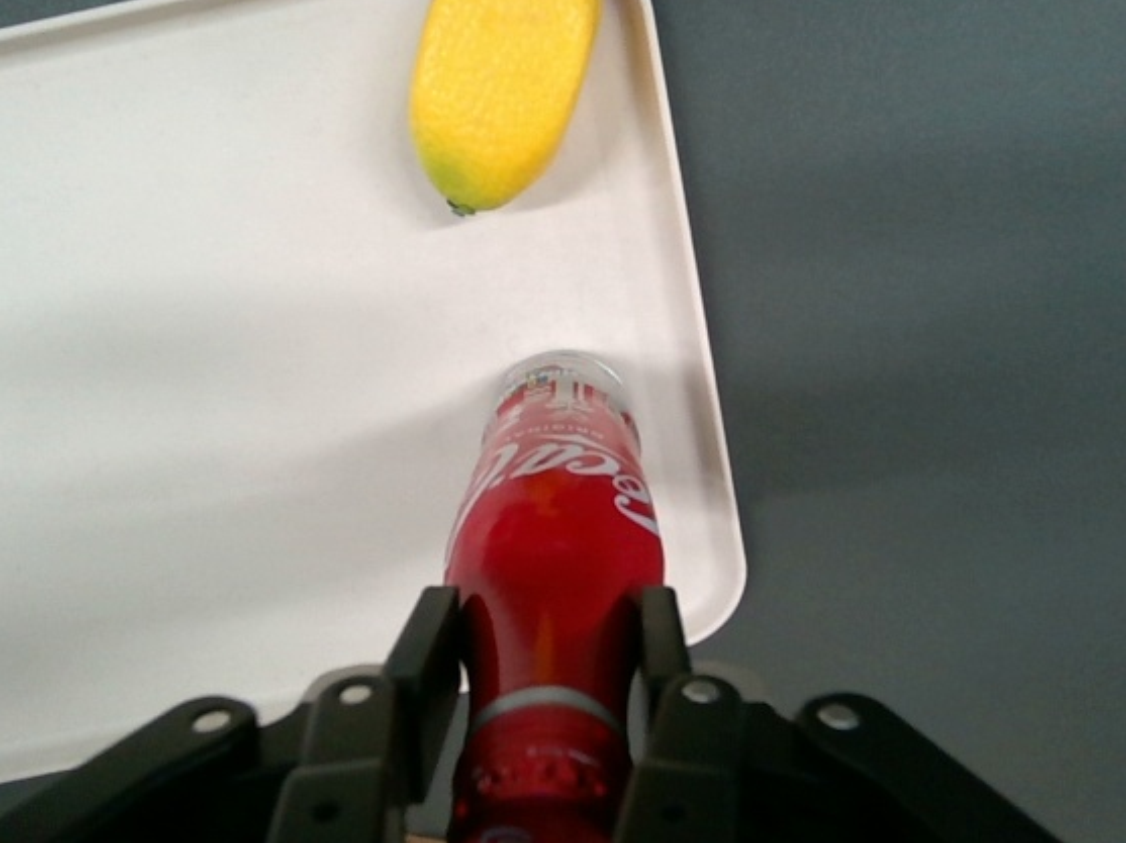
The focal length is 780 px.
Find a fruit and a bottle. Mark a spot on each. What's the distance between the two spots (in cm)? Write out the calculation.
Fruit: pixel (512, 17), depth ≈ 20.9 cm
Bottle: pixel (552, 546), depth ≈ 14.9 cm
Gap in the image plane ≈ 12.9 cm
Depth gap = 20.9 − 14.9 = 6.0 cm
Total distance = √(gap in the image plane² + depth gap²) = √(12.9² + 6.0²) = 14.2 cm
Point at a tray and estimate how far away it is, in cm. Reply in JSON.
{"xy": [225, 340], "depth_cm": 27.6}
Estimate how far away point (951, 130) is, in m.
0.267
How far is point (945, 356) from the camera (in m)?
0.290
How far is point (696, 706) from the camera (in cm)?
10.3
